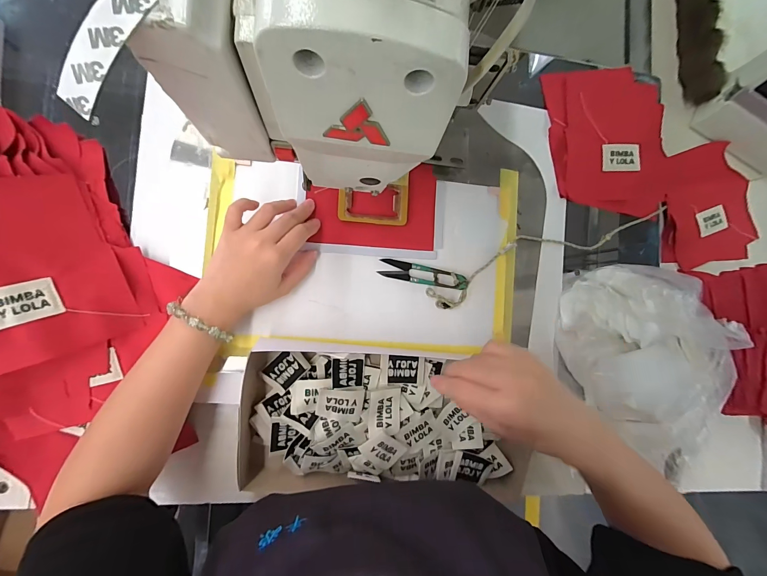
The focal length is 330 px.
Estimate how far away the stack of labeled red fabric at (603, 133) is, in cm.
43.6
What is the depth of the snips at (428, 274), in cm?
38.7
